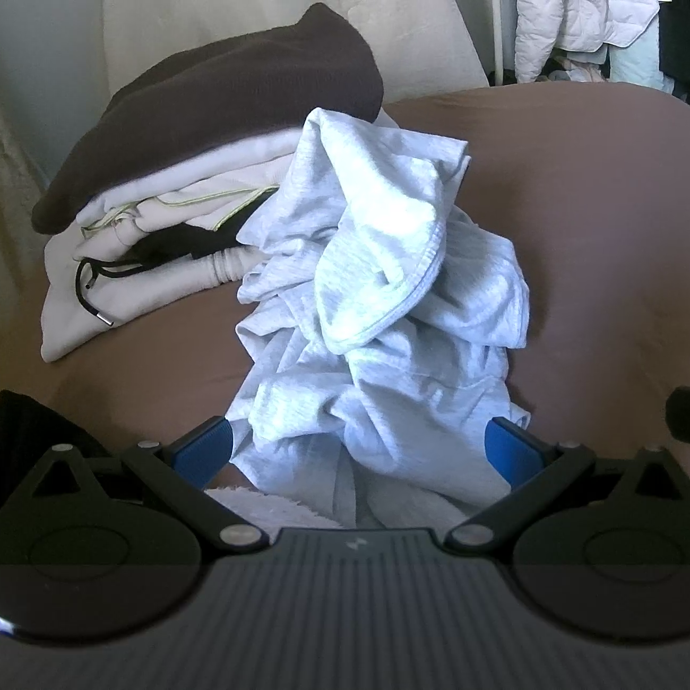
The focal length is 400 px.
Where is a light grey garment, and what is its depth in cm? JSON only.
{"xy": [338, 348], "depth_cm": 23.9}
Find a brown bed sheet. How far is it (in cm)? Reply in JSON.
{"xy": [636, 216], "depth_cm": 36.8}
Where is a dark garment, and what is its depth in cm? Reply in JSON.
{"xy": [209, 96], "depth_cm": 28.8}
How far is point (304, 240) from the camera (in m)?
0.307
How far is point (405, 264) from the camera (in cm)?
20.1
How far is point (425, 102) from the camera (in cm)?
58.9
